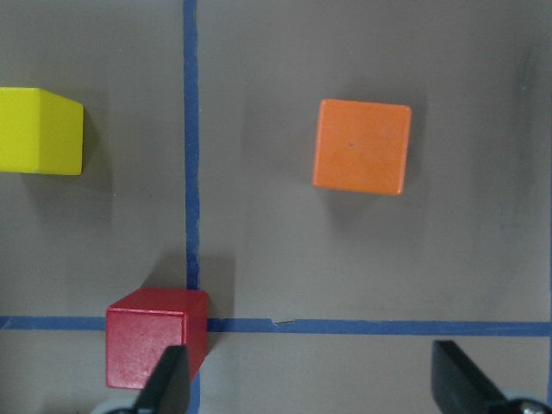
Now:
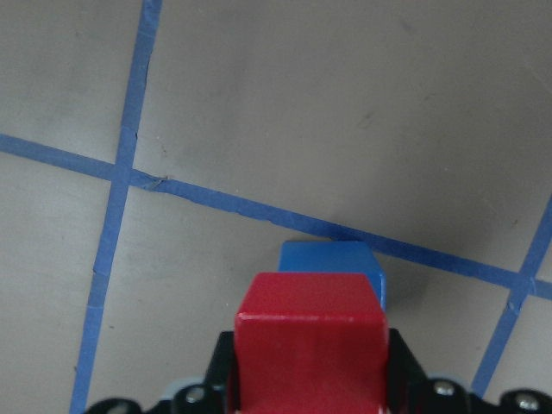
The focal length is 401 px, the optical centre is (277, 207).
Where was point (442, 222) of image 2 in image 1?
out of view
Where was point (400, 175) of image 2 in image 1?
out of view
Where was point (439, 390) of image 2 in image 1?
on the gripper
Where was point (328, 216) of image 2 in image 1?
out of view
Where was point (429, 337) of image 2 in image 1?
out of view
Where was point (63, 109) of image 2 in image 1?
[528, 284]
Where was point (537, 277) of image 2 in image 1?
out of view
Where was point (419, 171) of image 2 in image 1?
out of view
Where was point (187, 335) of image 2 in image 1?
out of view
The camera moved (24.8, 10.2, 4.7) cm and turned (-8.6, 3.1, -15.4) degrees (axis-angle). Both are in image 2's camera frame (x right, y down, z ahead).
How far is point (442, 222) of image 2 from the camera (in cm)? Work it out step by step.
Same point in image 1: out of view, so can't triangulate
Depth ≈ 22.4 cm
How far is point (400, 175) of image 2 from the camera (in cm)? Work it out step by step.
Same point in image 1: out of view, so can't triangulate
Depth ≈ 22.0 cm
